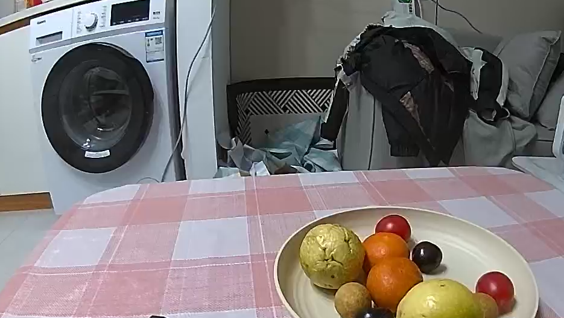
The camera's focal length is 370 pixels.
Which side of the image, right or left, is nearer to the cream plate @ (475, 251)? Right.
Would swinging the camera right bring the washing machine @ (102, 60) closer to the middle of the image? No.
